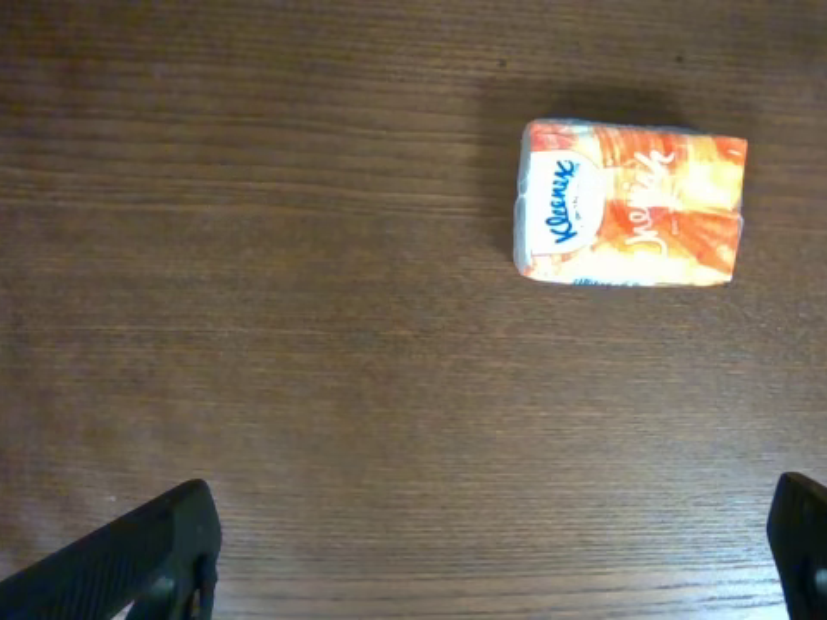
In gripper coordinates, the offset from the fingertips to the orange Kleenex tissue pack is 1.8 inches to the right, 0.8 inches up and 4.5 inches forward.
